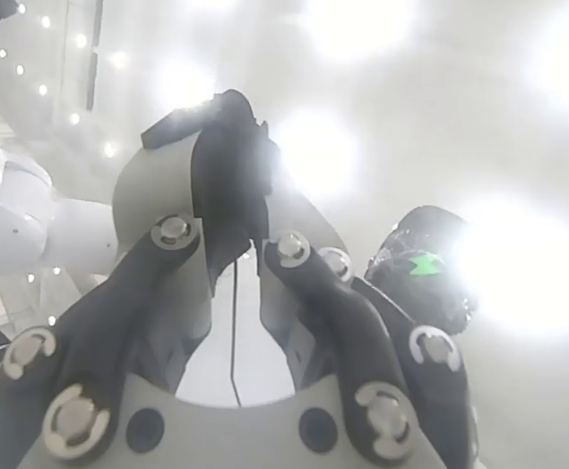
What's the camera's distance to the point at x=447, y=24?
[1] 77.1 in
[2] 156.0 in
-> 2
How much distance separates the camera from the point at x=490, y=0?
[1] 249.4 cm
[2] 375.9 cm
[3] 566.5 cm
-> 2
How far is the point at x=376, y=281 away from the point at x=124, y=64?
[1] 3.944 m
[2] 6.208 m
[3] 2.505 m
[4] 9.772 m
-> 2
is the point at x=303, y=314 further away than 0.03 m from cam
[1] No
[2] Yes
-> 2
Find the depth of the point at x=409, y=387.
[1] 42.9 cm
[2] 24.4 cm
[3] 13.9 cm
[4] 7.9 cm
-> 4
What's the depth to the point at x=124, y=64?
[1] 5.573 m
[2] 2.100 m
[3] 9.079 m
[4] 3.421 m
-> 1
